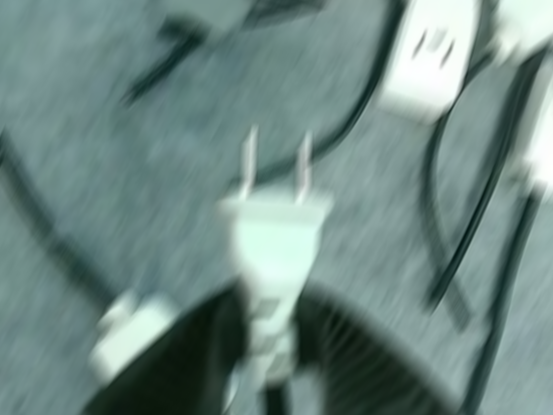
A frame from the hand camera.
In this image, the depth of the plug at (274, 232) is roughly 11 centimetres.
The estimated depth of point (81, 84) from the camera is 22 centimetres.
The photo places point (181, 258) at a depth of 21 centimetres.
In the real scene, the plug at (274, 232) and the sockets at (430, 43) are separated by 13 centimetres, point to point.
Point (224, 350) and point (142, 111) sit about 13 centimetres from each other.
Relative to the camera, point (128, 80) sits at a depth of 22 centimetres.
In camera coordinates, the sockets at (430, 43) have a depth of 20 centimetres.
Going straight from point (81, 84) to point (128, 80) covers 2 centimetres.
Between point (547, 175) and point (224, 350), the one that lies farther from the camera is point (547, 175).
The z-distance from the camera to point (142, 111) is 22 centimetres.
